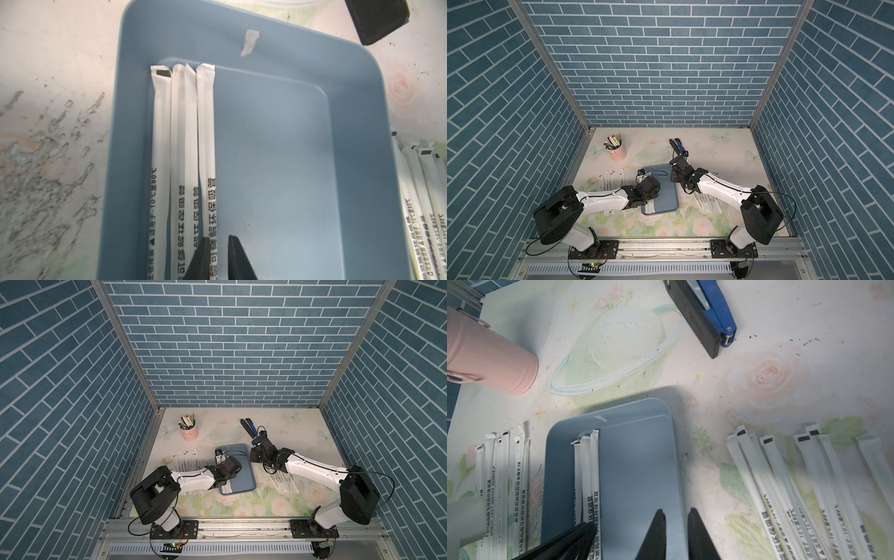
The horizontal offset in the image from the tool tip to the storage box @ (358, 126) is 12.1 centimetres right.
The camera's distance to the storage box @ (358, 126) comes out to 13.5 centimetres.
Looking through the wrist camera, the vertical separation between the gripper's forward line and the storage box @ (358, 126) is 4.4 centimetres up.
